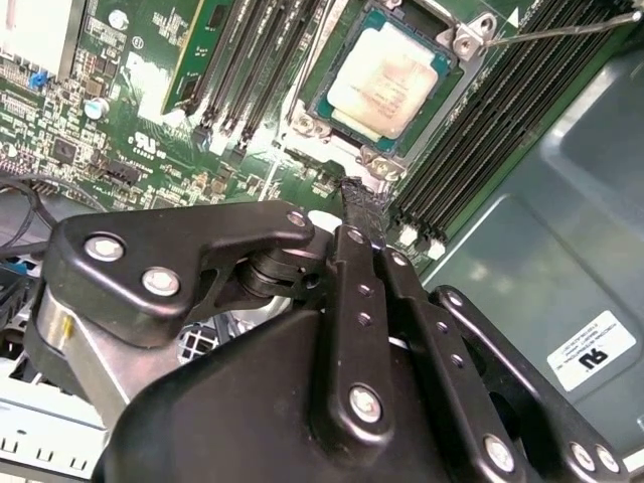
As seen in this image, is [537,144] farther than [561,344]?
Yes

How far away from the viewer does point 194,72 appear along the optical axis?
178 mm

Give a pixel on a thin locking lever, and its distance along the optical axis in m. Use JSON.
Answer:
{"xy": [562, 31], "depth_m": 0.143}

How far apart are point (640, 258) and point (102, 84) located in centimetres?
24.5

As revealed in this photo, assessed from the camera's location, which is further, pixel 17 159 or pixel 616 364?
pixel 17 159

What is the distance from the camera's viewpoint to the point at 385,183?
0.737 ft

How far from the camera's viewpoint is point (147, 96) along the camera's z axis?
0.200m

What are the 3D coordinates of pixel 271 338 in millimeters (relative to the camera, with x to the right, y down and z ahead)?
(-9, 19, 76)

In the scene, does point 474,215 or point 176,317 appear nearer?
point 176,317

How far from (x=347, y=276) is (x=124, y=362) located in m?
0.051

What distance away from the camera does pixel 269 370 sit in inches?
2.69

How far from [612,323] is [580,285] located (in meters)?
0.021

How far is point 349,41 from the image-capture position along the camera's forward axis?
184 mm

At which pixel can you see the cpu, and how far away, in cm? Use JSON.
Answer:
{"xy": [388, 81], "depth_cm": 19.0}

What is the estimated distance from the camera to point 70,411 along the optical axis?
21.2 centimetres

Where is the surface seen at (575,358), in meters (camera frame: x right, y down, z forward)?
(0.095, 0.045, 0.148)

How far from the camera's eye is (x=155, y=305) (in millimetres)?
65

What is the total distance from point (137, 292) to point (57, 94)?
0.188 meters

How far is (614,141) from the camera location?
0.578ft
